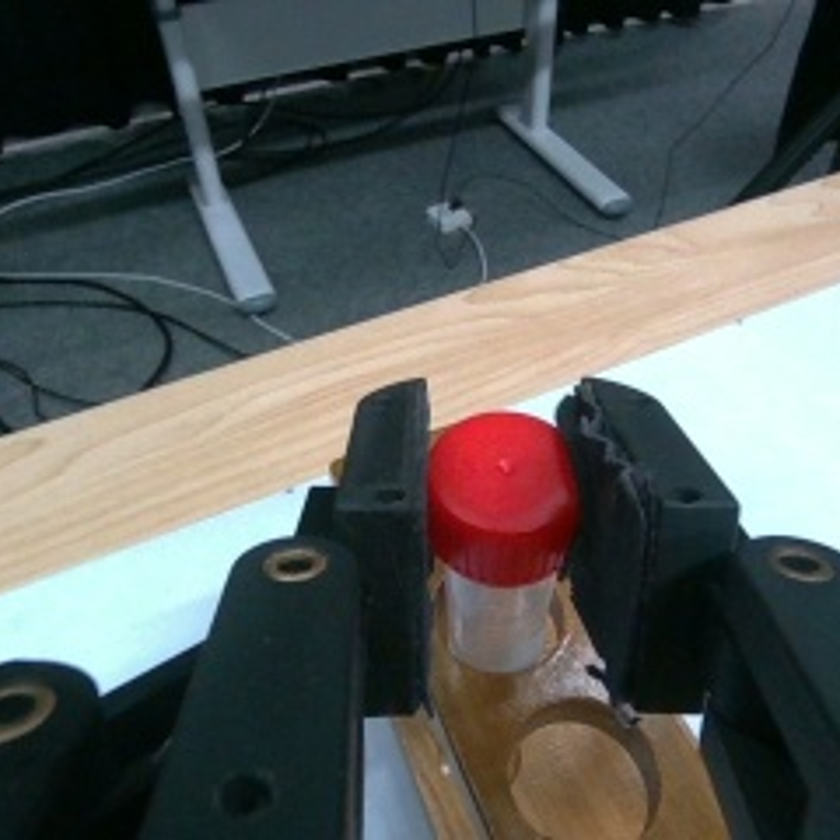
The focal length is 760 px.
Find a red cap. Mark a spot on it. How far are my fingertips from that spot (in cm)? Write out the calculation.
Where the fingertips would meet: pixel (495, 471), depth ≈ 11.4 cm
Red cap: pixel (505, 498), depth ≈ 9.1 cm
Forward = object depth - fingertip depth = 9.1 - 11.4 = -2.3 cm
Right of the fingertips ≈ -0.1 cm
Down from the fingertips ≈ 0.2 cm
Straight-line distance = sqrt(forward^2 + right^2 + down^2) = sqrt((-2.3)^2 + (-0.1)^2 + 0.2^2) = 2.3 cm
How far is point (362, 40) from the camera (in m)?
1.512
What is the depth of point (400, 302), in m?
1.338
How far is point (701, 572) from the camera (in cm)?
7.4
